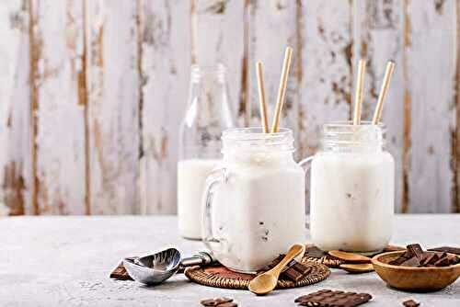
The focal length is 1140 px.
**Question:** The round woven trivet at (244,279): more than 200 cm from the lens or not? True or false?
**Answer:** false

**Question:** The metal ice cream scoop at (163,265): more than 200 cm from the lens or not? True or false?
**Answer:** false

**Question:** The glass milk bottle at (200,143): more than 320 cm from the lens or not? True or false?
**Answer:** false

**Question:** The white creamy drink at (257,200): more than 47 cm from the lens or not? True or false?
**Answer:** true

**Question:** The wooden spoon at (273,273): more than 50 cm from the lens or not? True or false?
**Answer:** true

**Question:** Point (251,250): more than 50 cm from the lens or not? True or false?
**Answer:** true

